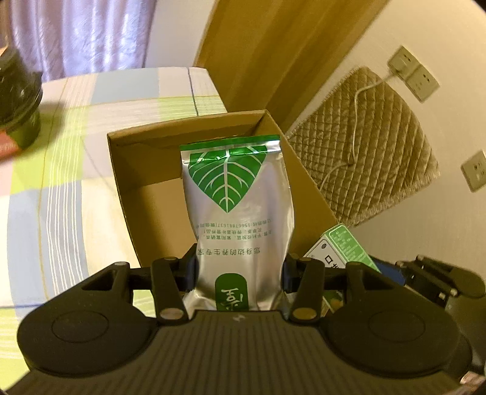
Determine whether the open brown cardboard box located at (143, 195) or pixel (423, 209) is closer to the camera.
The open brown cardboard box located at (143, 195)
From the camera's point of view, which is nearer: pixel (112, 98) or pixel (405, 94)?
Pixel (112, 98)
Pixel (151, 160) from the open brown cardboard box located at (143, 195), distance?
About 6.8 centimeters
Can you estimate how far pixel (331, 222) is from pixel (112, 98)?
About 43.3 centimeters
